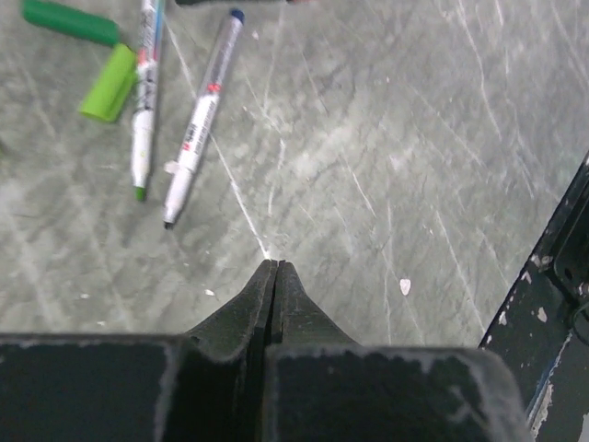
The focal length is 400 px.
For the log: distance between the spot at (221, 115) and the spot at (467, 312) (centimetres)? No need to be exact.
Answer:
21 centimetres
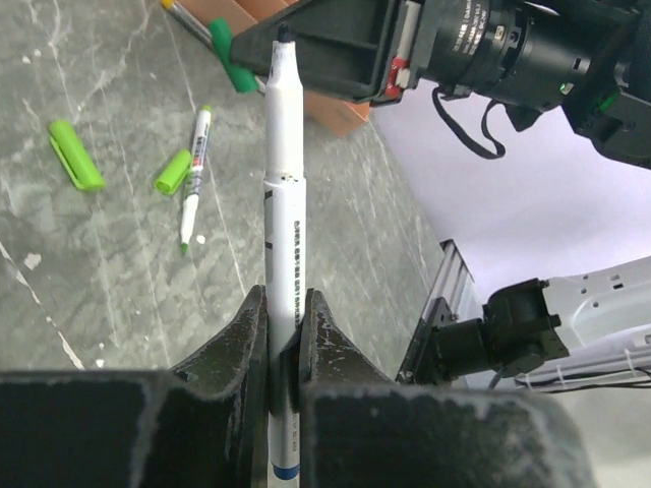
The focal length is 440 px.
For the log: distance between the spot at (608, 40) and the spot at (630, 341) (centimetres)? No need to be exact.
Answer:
67 centimetres
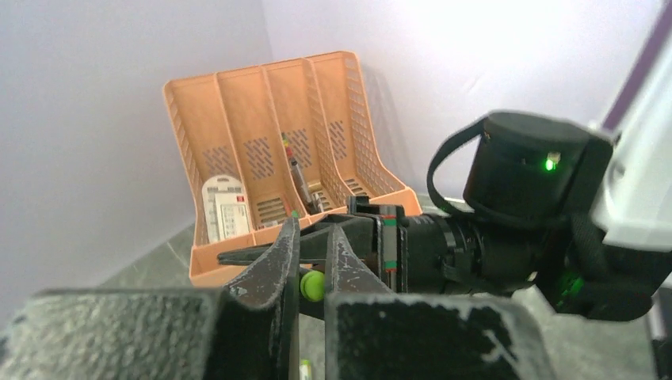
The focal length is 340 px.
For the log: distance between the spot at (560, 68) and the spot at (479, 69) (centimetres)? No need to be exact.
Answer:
12 centimetres
